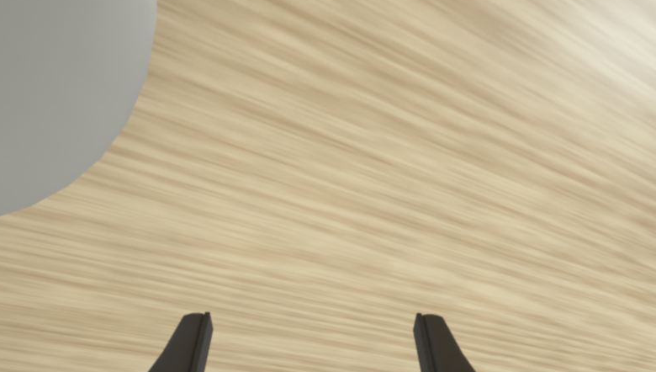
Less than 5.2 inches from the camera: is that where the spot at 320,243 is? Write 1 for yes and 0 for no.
0

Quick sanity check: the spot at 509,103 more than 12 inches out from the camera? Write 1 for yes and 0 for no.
0

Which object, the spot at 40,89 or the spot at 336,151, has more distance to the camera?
The spot at 336,151

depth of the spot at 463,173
Around 10.0 inches

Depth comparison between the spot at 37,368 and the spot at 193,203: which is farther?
The spot at 37,368

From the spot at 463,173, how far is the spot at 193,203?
Around 5.8 inches

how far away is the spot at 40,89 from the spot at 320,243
Around 6.5 inches

